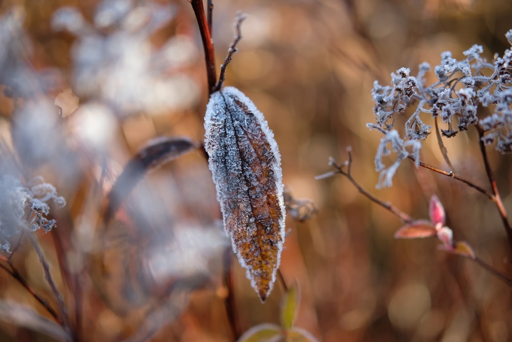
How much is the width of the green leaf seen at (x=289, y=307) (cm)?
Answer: 0.5
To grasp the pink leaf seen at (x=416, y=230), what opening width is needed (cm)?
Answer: 0.5
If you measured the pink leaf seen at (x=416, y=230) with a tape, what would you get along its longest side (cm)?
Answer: 1.2
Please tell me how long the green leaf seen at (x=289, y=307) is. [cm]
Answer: 1.4
